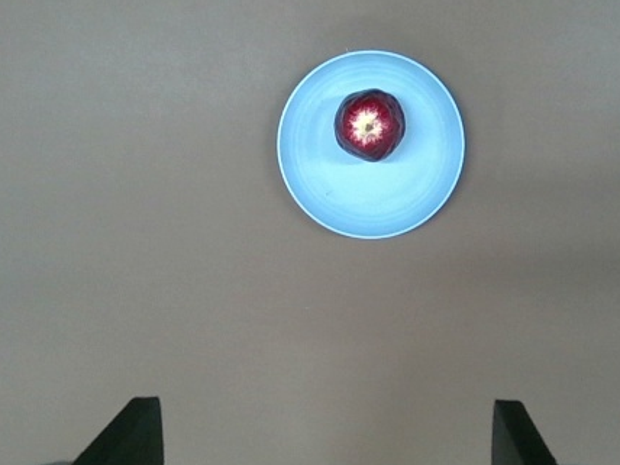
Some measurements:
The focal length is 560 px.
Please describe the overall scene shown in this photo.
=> The photo looks down on a plain greyish-brown surface. A round light blue plate rests on it, holding a dark red apple with a pale patch around its stem area. Two dark gripper fingers are visible at the bottom edge of the view.
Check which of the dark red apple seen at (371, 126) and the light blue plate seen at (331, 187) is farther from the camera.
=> the light blue plate
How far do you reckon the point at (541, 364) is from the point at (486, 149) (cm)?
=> ~26.6 cm
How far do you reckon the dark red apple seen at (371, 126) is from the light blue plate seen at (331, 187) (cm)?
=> ~11.7 cm
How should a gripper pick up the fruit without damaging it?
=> Grasp its sides gently.
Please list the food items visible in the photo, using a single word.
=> Apple
